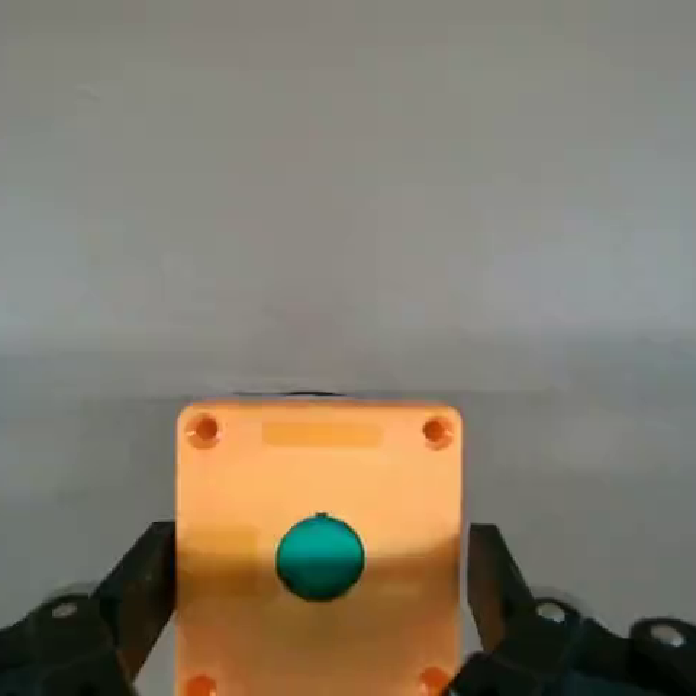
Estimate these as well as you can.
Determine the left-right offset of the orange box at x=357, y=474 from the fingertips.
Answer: Right by 0.8 centimetres.
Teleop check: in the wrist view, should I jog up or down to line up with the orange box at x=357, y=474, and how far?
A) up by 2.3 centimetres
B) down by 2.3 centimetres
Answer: A) up by 2.3 centimetres
